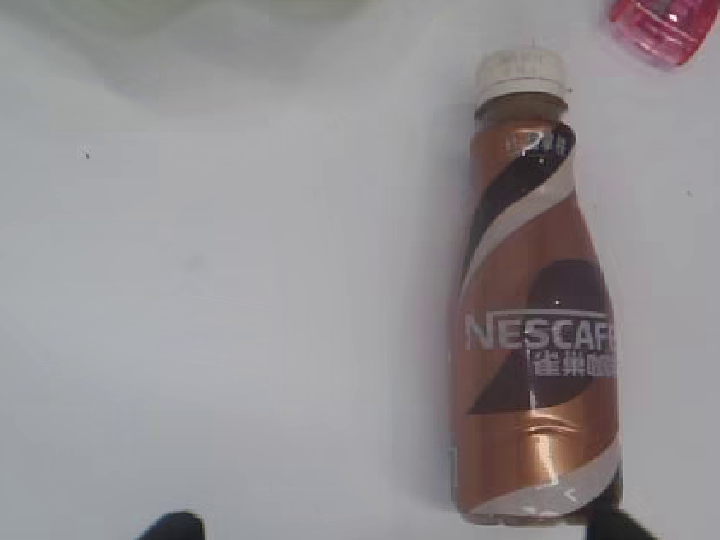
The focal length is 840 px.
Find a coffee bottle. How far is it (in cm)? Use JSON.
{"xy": [532, 318], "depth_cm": 27.0}
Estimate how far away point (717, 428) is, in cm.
33.6
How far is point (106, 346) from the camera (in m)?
0.300
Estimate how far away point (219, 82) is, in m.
0.314
